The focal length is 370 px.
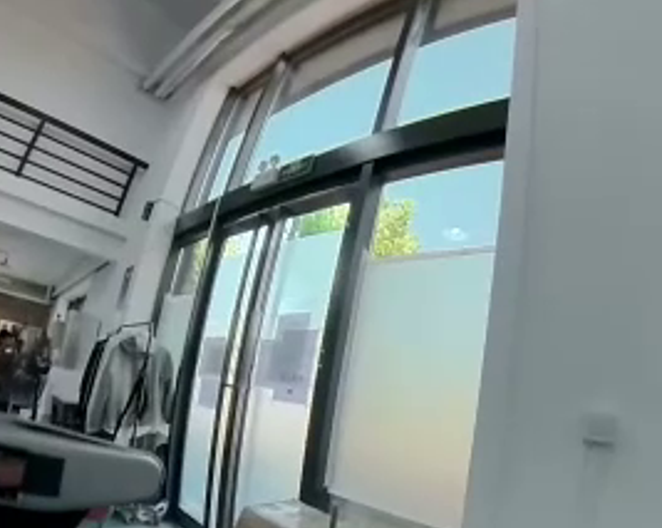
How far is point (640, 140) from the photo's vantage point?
3.123 ft

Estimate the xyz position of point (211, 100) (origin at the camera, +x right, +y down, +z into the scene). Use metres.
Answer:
(-1.371, -1.851, 4.382)

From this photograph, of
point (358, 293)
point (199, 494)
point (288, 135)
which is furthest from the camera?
point (288, 135)

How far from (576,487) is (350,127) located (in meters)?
2.462

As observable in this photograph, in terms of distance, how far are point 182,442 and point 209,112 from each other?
342.5 cm

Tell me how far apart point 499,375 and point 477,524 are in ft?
1.485

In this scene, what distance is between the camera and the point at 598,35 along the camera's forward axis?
3.997ft

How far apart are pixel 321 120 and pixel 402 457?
2458 millimetres

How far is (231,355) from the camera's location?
2537 mm

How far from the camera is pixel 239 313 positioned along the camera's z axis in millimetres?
2648

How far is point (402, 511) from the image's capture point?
1.282m

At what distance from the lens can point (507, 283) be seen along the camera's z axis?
1075 mm

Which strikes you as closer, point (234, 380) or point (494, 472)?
point (494, 472)

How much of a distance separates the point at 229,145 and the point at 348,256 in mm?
2552

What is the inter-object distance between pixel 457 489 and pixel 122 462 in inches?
54.19

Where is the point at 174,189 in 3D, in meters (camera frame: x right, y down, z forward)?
(-1.624, -0.800, 4.080)

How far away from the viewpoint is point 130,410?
102.74 inches

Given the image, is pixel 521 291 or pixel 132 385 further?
pixel 132 385

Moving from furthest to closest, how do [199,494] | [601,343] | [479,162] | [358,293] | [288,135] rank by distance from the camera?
[288,135], [199,494], [358,293], [479,162], [601,343]

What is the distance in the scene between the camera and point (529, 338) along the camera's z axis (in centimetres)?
96.3

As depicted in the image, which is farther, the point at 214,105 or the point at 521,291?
the point at 214,105

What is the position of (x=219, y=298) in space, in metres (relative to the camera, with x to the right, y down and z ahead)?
(-0.867, 0.247, 2.996)

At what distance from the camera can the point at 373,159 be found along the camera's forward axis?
2.182 metres
